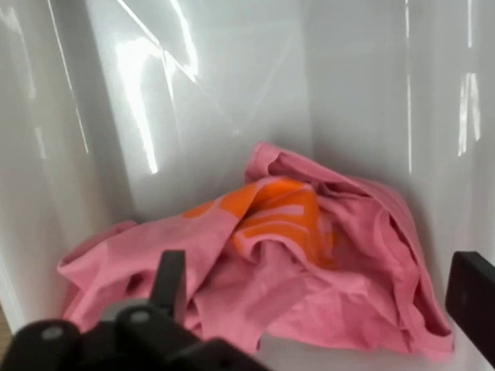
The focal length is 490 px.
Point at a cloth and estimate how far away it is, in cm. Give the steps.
Position in the image: (306, 270)
Edges: (87, 241), (422, 254)
Span in pixels = √((422 − 87)² + (254 − 241)²) = 335 px
True span ≈ 20.9 cm
Distance = focal length × true span / span in pixels = 490 × 20.9 / 335 = 30.6 cm
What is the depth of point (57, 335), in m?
0.105
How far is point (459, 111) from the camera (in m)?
0.239
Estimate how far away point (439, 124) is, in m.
0.269
